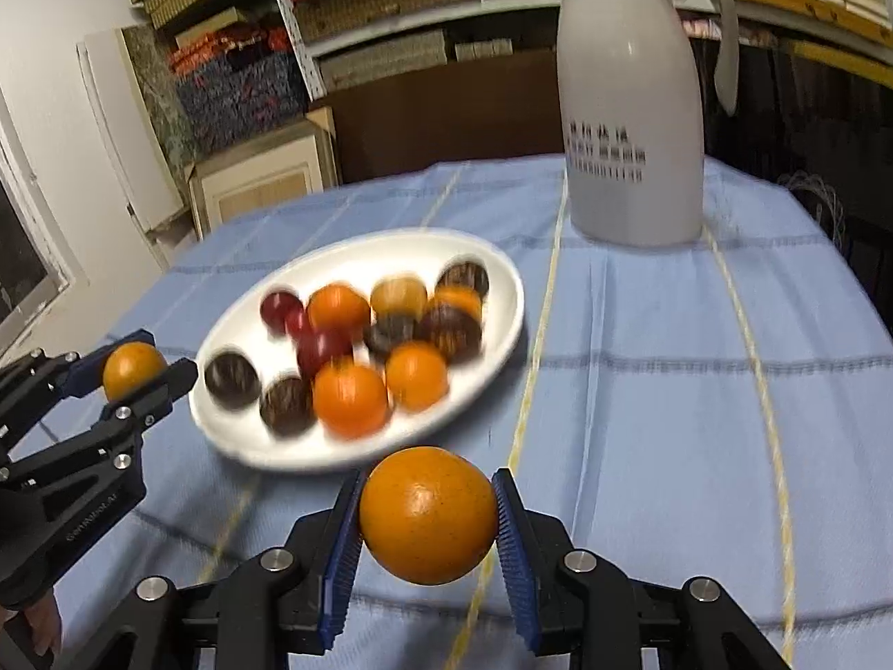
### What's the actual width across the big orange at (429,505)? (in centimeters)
3.5 centimeters

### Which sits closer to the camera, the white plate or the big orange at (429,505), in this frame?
the big orange

